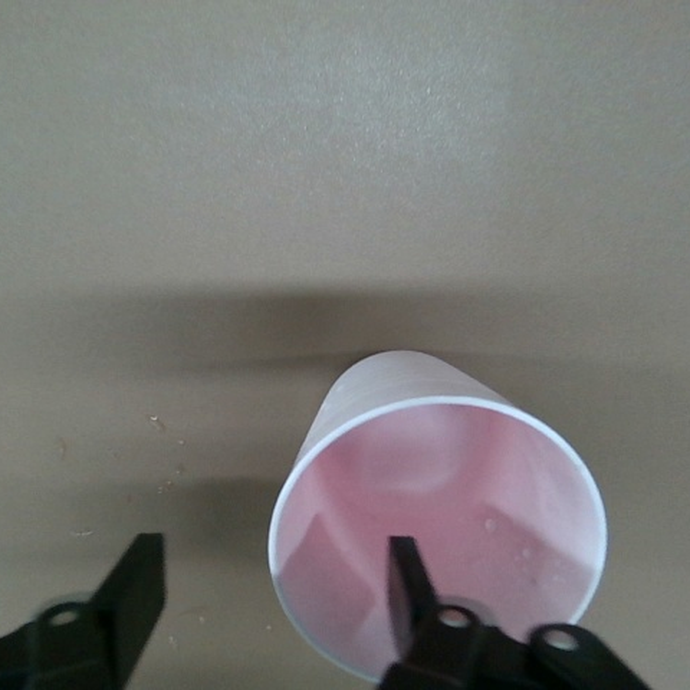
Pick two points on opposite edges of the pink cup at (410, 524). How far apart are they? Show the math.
Real size ≈ 7.6 cm
Edge pixels: (294, 466), (586, 611)
Size in the image = √((586 − 294)² + (611 − 466)²) = 326 px
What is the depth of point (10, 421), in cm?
21.2
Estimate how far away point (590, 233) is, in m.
0.189
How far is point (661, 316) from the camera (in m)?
0.196
